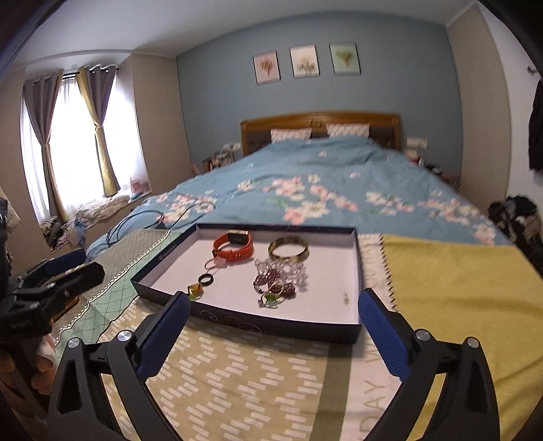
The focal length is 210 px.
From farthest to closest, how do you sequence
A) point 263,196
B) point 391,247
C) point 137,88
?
point 137,88, point 263,196, point 391,247

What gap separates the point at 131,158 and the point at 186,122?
955mm

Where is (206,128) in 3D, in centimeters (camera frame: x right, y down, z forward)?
(-89.3, -145.3, 246.5)

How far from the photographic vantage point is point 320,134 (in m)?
1.94

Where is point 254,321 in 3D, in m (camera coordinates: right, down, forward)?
(-0.017, 0.082, 0.186)

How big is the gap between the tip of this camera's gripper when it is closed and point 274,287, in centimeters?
11.8

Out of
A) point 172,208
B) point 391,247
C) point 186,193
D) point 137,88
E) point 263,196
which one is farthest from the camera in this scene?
point 137,88

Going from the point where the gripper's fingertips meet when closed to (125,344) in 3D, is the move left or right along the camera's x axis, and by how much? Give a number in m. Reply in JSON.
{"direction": "left", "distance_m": 0.056}

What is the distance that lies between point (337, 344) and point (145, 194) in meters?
2.60

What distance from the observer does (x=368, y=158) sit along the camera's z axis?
1.48 metres

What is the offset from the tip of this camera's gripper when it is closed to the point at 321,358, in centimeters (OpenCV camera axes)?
(4.4, 7.6, 3.5)

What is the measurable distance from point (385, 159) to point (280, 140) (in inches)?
43.10

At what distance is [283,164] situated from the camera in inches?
46.19

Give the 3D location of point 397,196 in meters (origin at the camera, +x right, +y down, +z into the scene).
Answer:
(0.520, -0.163, 0.750)

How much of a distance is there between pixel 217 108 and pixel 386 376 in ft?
9.53

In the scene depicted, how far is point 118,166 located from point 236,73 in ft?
6.10

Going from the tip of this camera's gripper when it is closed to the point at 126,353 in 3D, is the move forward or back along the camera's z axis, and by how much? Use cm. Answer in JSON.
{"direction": "back", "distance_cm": 7.8}

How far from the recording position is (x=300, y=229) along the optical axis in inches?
13.21

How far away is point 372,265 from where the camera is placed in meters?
0.27

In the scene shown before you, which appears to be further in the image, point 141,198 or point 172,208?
point 141,198

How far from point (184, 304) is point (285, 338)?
0.13 meters

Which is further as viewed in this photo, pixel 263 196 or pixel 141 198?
pixel 141 198

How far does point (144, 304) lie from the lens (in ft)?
0.80

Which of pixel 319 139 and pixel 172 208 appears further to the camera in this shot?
pixel 319 139

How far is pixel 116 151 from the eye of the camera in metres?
1.89

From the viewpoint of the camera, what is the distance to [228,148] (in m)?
2.51

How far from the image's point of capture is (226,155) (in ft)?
8.27
